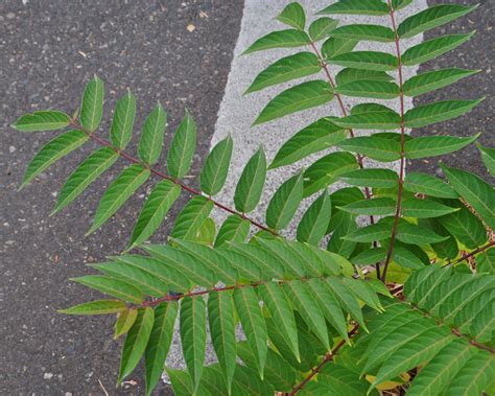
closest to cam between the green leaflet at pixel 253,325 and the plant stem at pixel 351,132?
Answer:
The green leaflet, by the look of it.
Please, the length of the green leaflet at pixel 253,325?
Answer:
Maybe 7.6 cm.
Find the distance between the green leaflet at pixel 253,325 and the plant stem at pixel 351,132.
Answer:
Somewhere around 27.2 cm.
